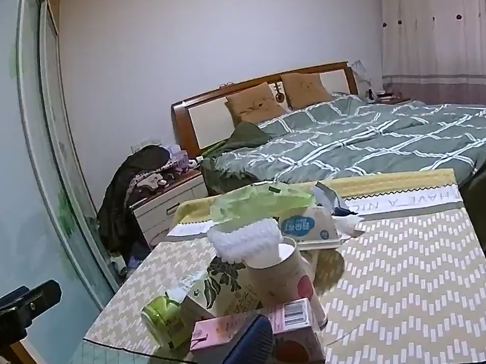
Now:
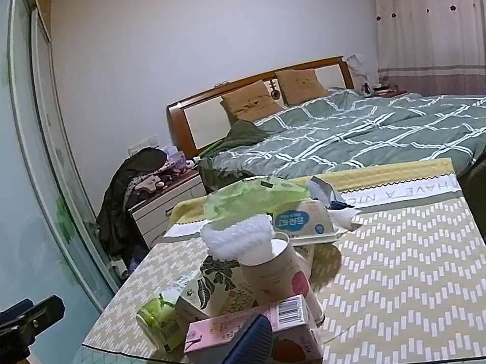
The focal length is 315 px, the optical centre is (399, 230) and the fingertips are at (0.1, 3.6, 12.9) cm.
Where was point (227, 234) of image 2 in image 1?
[235, 238]
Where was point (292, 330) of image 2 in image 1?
[297, 332]
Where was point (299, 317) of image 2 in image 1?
[304, 320]
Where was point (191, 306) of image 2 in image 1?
[197, 305]
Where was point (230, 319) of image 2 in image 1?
[236, 320]
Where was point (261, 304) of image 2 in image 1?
[266, 306]
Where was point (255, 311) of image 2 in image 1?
[258, 313]
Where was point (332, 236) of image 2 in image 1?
[335, 242]
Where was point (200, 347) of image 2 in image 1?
[205, 346]
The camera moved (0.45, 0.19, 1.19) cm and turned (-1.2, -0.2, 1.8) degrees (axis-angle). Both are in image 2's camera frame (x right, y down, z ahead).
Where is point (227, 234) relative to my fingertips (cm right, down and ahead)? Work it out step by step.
Match in image 1: (235, 238)
Lens distortion: too large to triangulate
Depth ≈ 25.3 cm
Right of the camera ≈ -15.6 cm
Down from the camera ≈ 0.4 cm
From the fingertips = (right, down, depth) - fingertips = (-15.6, 0.4, 25.3) - (0.1, 3.6, 12.9) = (-15.7, -3.2, 12.4) cm
Between the fingers? no
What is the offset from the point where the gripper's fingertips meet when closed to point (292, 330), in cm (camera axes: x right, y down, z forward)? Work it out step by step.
Match in image 1: (297, 332)
Lens distortion: too large to triangulate
Depth ≈ 23.4 cm
Right of the camera ≈ -8.6 cm
Down from the camera ≈ 8.1 cm
From the fingertips = (right, down, depth) - fingertips = (-8.6, 8.1, 23.4) - (0.1, 3.6, 12.9) = (-8.7, 4.5, 10.5) cm
Between the fingers? no
